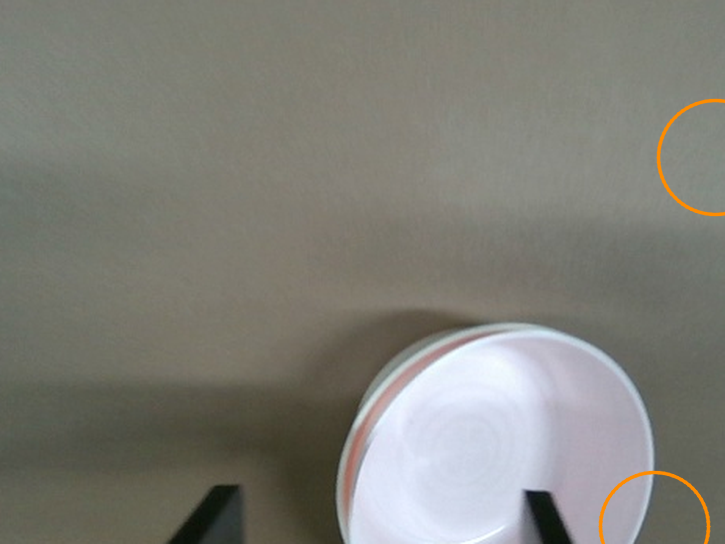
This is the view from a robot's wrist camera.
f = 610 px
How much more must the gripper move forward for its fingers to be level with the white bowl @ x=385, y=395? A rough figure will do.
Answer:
5cm
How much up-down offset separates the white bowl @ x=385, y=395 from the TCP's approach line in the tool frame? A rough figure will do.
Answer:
3cm up
